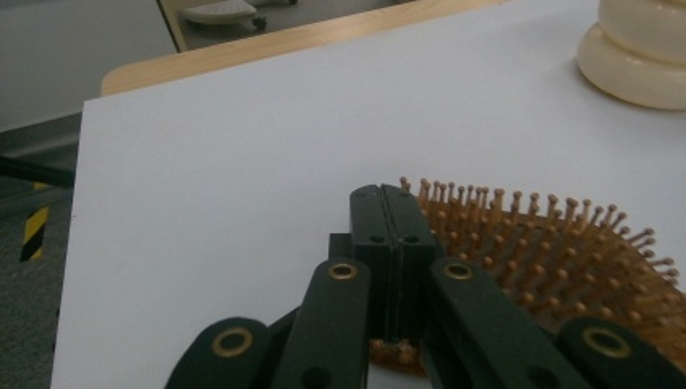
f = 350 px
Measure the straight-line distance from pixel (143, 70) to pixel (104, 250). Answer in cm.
23.5 centimetres
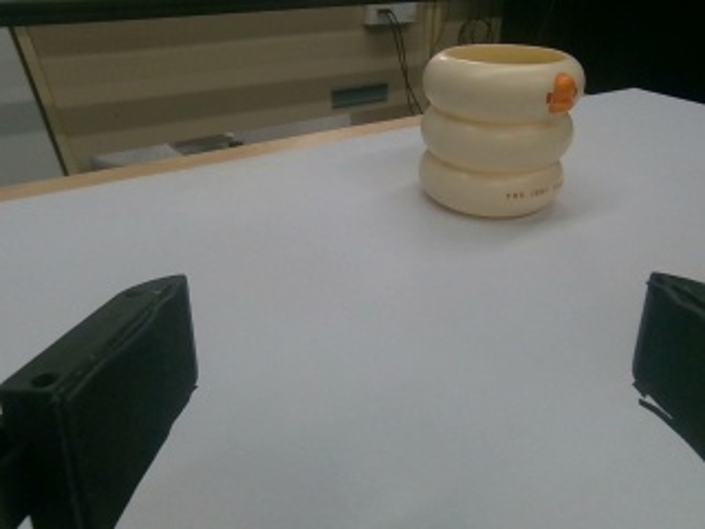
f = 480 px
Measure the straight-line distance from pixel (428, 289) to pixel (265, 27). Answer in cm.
133.6 centimetres
